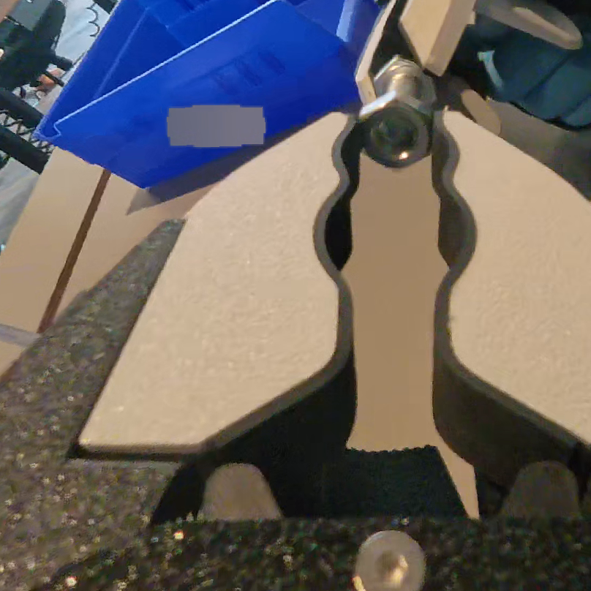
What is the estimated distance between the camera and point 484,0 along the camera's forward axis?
0.511 feet

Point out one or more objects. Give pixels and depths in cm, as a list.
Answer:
- blue plastic divided bin [219, 48]: 38.1 cm

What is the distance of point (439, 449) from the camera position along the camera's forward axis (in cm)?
25.9

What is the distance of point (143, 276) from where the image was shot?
0.089 metres

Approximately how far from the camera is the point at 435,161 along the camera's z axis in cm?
11.2

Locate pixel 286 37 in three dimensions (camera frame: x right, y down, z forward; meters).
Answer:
(-0.004, -0.170, 0.363)

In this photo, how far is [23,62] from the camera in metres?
2.600

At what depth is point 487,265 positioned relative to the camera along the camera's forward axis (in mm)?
82

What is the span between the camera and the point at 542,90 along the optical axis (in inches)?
8.75

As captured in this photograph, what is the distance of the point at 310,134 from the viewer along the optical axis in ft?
0.368

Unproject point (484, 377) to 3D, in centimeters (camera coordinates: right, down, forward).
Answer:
(2.3, 0.9, 7.0)
